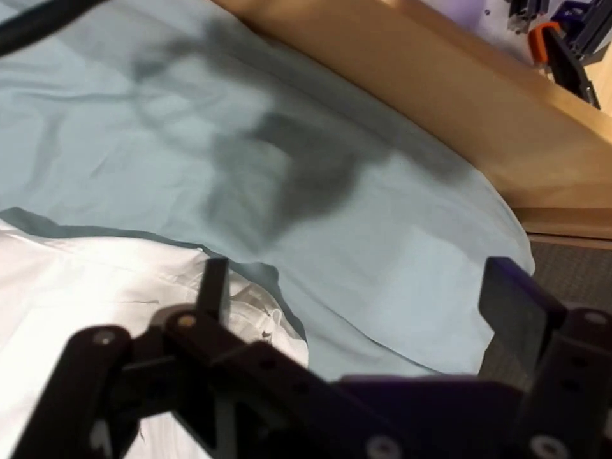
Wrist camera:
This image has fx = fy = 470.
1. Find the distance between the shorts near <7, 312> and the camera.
399 mm
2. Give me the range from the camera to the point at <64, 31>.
448 mm
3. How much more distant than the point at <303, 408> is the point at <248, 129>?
410 mm
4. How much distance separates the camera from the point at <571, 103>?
387 mm
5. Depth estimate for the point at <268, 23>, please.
467 mm
